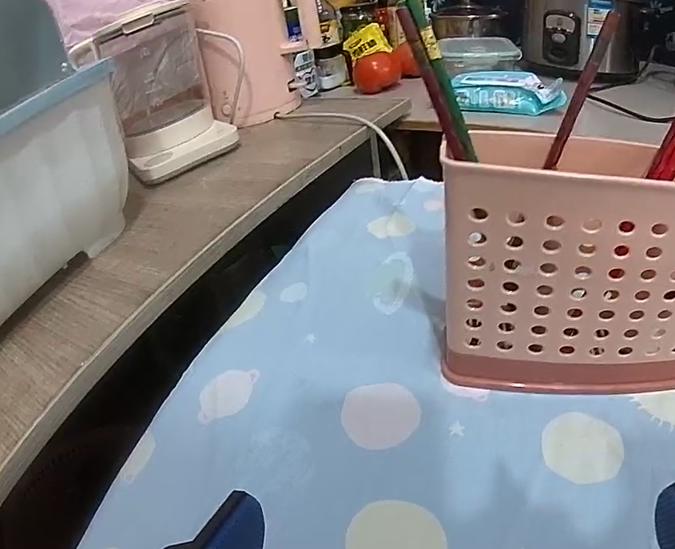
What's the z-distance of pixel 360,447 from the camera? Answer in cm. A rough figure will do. Approx. 28 cm
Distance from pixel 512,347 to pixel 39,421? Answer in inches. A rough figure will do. Approx. 13 in
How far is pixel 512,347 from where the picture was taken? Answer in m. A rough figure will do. Approx. 0.28 m
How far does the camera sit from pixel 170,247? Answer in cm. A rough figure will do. Approx. 44 cm
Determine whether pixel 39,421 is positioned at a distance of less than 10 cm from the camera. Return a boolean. False
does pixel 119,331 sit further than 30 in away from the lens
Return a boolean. False
